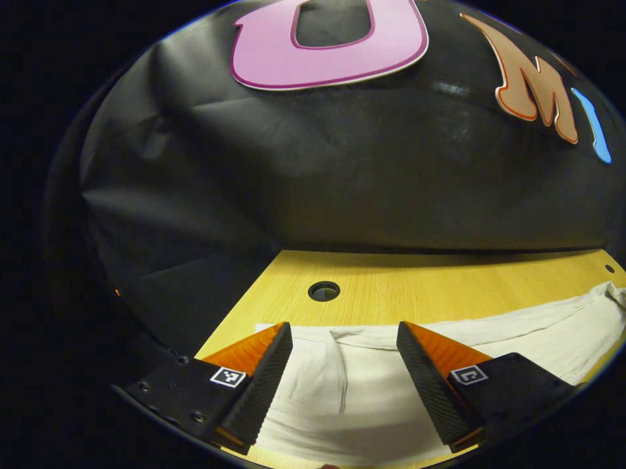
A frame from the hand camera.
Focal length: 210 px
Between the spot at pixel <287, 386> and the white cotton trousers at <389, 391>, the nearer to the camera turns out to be the white cotton trousers at <389, 391>.
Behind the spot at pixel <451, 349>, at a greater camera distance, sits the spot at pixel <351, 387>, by 8.5 cm.
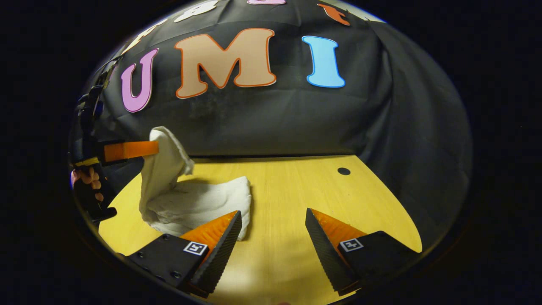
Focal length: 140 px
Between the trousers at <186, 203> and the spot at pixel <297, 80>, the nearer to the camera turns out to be the trousers at <186, 203>.
